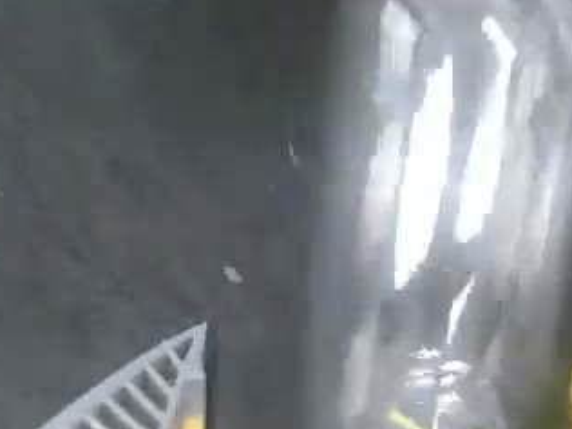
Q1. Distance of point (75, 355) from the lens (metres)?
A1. Approximately 0.181 m.

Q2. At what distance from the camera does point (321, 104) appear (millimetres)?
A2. Approximately 167 mm.

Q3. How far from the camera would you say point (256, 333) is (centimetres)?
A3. Approximately 17.7 cm.

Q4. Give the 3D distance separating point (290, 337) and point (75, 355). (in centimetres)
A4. Approximately 4.8 cm.

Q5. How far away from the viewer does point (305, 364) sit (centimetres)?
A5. Approximately 17.8 cm.

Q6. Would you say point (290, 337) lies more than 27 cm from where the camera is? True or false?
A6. False.

